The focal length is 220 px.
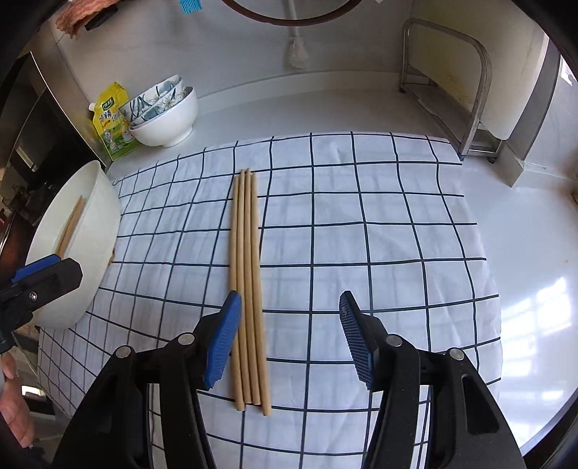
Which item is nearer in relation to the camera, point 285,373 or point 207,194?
point 285,373

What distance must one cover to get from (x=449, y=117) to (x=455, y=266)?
0.804 feet

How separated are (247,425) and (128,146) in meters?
0.55

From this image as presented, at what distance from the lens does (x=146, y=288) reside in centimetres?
19.9

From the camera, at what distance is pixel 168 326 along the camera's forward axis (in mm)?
177

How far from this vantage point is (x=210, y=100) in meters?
0.35

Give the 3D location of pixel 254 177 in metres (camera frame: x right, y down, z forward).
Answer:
(-0.040, -0.077, 0.239)

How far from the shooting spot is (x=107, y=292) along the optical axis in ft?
0.68

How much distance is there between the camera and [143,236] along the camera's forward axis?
236mm

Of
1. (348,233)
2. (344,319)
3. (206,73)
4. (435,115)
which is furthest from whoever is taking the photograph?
(206,73)

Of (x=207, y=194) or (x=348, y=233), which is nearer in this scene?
(x=348, y=233)

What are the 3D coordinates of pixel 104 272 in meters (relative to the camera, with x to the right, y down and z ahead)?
(-0.253, 0.035, 0.224)

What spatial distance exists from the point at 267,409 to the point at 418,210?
8.60 inches

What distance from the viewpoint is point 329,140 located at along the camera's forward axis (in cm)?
22.5

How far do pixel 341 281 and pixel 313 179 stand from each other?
4.50 inches

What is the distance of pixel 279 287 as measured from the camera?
7.08 inches

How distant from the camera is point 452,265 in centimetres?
15.6

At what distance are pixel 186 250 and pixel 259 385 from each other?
5.86 inches

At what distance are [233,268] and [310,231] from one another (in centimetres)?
7.6

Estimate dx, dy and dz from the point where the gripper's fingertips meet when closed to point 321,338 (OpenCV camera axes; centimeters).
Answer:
(2.2, 3.2, 2.6)

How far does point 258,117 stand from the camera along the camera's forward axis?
32.3 centimetres

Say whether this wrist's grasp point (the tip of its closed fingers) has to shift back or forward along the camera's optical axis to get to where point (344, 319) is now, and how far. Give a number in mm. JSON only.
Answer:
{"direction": "back", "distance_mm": 19}

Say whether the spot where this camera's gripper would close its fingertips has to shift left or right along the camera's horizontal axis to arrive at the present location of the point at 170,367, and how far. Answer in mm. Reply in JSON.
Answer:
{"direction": "left", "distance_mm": 42}

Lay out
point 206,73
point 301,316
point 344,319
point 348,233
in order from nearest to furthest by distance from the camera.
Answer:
point 344,319, point 301,316, point 348,233, point 206,73

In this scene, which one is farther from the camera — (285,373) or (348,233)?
(348,233)

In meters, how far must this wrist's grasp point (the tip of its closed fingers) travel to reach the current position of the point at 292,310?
0.04

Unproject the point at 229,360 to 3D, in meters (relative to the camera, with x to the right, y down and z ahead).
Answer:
(-0.049, 0.091, 0.156)
